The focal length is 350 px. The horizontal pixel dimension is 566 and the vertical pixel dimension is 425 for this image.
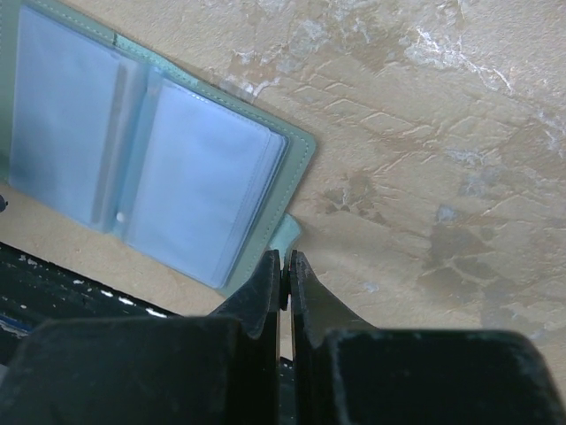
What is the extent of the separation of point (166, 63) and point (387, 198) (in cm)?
11.7

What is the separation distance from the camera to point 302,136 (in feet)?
0.509

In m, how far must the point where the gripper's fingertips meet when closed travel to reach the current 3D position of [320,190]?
0.038

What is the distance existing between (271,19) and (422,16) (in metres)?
0.059

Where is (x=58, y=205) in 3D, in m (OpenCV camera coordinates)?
(-0.134, -0.007, 0.200)

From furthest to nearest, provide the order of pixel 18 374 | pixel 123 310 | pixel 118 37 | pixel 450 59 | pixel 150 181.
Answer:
pixel 123 310
pixel 150 181
pixel 118 37
pixel 450 59
pixel 18 374

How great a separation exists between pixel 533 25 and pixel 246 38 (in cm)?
10.8

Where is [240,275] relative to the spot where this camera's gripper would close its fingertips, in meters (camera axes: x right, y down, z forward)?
(-0.026, 0.014, 0.042)

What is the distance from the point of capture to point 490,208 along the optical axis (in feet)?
0.503

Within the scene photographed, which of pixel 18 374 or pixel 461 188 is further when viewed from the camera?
pixel 461 188

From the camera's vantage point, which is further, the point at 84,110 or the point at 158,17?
the point at 84,110

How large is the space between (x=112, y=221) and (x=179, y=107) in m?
0.083

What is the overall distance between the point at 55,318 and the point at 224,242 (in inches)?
5.96

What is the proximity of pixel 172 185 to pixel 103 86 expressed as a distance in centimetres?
5.6

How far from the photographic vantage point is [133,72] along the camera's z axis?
0.158 metres

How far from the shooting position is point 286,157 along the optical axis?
157 mm

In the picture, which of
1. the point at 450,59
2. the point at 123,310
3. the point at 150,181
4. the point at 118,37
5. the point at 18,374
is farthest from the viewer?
the point at 123,310

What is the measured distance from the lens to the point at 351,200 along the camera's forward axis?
0.165m

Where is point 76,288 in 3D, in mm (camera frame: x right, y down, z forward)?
(-138, 45, 222)

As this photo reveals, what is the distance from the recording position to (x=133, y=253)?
0.204m

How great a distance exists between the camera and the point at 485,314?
0.576 ft

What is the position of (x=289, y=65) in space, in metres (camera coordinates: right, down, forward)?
(0.000, -0.064, 0.146)

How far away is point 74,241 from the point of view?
0.689 feet

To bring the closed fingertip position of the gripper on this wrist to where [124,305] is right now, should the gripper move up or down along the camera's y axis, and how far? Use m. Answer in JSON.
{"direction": "down", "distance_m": 0.038}

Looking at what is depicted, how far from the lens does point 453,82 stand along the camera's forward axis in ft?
0.447

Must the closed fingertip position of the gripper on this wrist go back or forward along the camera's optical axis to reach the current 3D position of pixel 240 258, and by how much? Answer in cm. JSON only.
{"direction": "forward", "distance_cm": 3.4}
